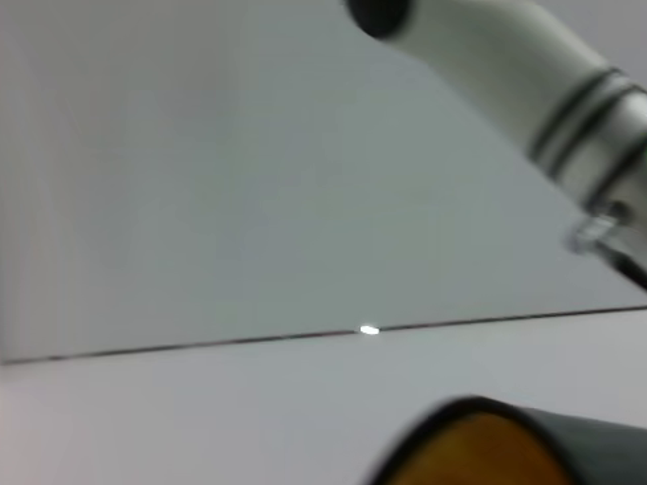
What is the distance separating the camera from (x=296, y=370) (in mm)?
798

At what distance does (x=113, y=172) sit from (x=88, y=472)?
0.840 ft

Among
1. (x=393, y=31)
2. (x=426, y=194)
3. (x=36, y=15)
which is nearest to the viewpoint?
(x=393, y=31)

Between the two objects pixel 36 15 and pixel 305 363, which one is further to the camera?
pixel 305 363

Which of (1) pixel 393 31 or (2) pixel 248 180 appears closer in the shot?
(1) pixel 393 31

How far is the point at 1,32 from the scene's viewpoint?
64.0cm

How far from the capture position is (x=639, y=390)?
800mm

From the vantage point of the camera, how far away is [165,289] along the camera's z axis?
790mm

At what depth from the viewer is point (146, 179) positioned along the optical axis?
729 millimetres

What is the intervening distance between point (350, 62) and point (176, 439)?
368mm

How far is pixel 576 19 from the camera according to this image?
2.421 feet

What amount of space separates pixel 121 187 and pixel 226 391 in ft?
0.705

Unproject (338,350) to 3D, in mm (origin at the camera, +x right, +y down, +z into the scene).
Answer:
(16, 111, 824)

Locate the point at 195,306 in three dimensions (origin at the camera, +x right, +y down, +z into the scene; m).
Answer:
(-0.128, 0.064, 0.808)

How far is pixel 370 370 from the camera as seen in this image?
0.805m

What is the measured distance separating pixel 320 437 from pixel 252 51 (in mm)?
349

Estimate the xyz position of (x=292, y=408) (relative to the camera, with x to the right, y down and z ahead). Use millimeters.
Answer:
(-29, 157, 757)

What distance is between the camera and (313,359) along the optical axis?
81.1 centimetres

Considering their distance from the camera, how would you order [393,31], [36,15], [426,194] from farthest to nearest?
[426,194] → [36,15] → [393,31]

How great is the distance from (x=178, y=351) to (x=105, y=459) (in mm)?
141

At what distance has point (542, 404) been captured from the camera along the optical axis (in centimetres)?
77.9

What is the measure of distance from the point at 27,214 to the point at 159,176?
118 mm
